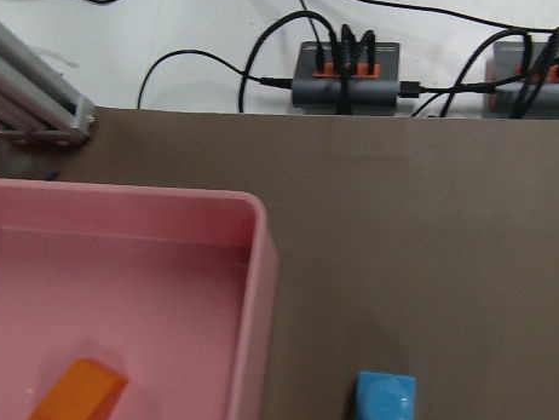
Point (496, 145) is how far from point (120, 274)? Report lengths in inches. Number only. 10.7
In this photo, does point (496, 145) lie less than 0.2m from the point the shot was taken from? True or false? false
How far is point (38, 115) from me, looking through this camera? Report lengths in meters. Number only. 0.388
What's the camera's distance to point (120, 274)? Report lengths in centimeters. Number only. 39.3
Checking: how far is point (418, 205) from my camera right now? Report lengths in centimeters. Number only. 37.1
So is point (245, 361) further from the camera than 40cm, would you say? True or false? false
